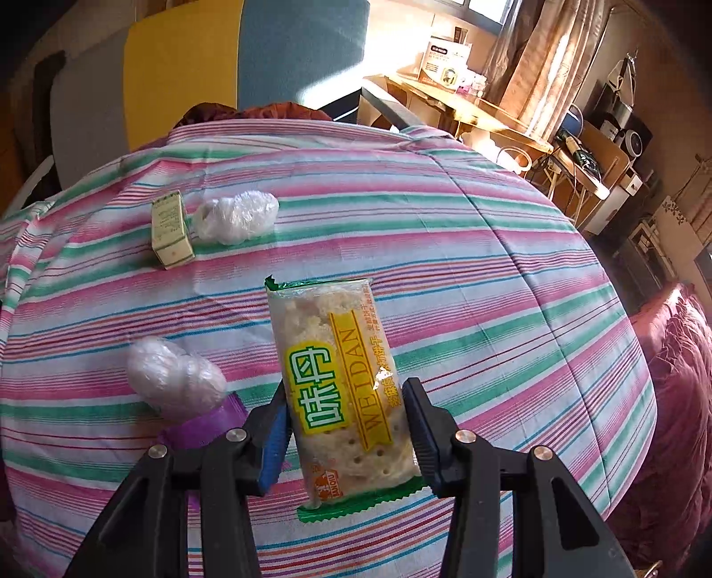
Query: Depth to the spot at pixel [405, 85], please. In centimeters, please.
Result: 69.7 centimeters
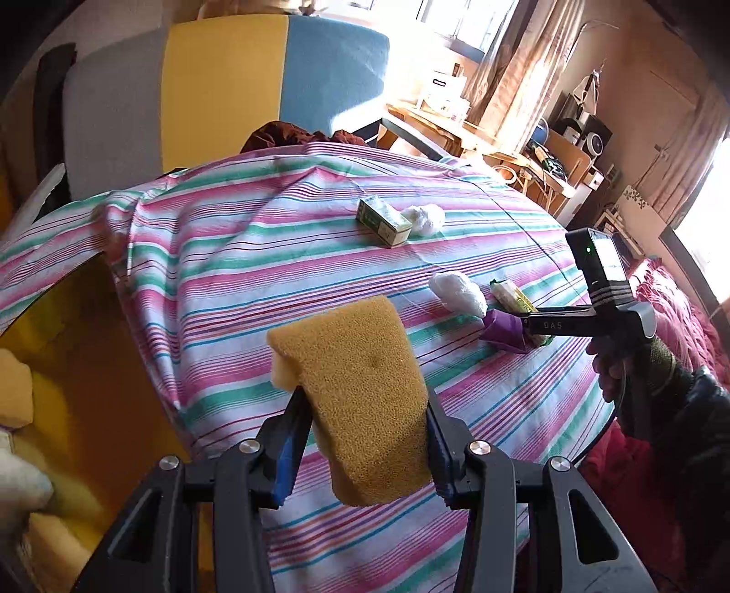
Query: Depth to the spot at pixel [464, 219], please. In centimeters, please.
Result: 44.4 centimeters
